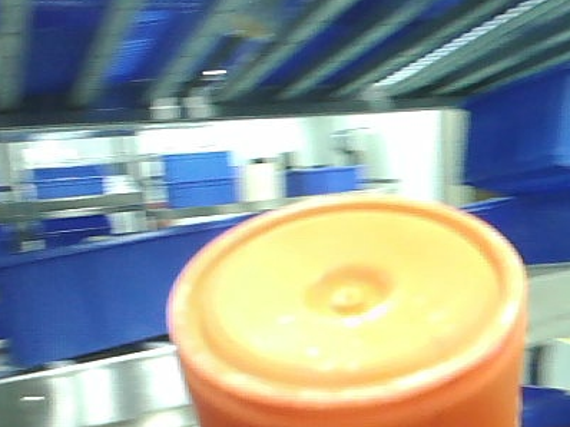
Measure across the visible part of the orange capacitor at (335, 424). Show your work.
Physical span ~ 3.8 cm
Opposite edges: (199, 424), (517, 424)
Span in the image = 517 - 199 = 318 px
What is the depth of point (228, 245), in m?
0.097
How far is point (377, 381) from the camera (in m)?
0.076
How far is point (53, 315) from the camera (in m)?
1.014
